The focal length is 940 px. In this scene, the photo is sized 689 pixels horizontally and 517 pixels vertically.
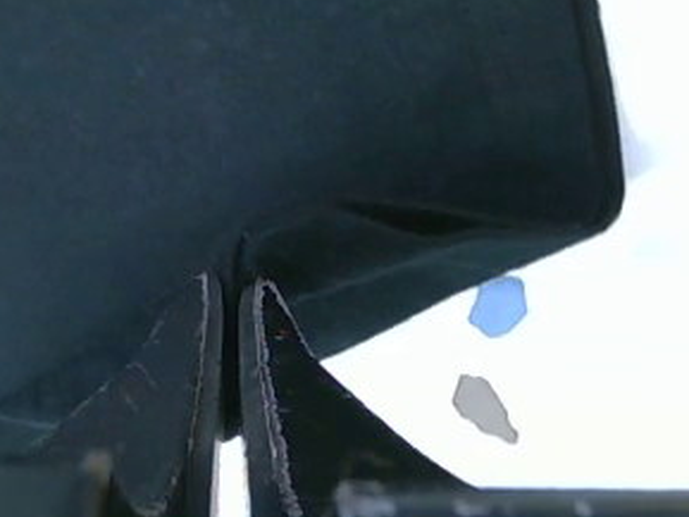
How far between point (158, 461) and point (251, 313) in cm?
4.8

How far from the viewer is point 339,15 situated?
0.621ft

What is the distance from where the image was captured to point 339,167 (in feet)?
0.67

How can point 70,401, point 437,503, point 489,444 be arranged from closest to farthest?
1. point 437,503
2. point 489,444
3. point 70,401

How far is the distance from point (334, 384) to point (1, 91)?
0.520 feet

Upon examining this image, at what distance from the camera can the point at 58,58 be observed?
214 millimetres

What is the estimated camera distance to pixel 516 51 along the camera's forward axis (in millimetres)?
181

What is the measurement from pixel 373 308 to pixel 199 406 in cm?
11.1

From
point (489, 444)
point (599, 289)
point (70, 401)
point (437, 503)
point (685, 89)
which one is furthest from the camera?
point (70, 401)

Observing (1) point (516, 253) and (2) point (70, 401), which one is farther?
(2) point (70, 401)

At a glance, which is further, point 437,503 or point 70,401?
point 70,401

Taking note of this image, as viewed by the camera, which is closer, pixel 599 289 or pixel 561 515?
pixel 561 515

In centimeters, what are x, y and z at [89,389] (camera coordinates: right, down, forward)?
(-7.0, 3.6, 25.4)

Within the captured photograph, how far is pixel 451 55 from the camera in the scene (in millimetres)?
185

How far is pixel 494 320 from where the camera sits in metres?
0.21

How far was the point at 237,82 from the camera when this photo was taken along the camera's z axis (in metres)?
0.20

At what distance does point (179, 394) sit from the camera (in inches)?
3.73

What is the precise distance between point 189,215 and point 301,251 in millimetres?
42

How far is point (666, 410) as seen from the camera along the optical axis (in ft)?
0.67

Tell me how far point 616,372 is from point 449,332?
3.5cm

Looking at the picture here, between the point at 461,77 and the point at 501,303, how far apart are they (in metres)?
0.05

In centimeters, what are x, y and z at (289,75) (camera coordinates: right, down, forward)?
(-1.2, -3.9, 19.8)

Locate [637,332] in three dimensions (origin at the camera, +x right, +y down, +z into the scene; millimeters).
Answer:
(59, 15, 200)
